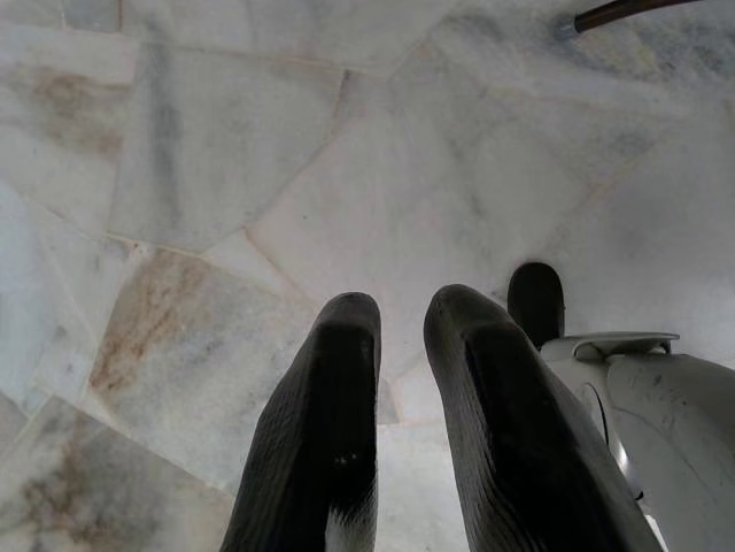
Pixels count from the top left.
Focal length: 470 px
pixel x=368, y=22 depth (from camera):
68 cm
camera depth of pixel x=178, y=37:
73 cm
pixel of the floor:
x=230, y=151
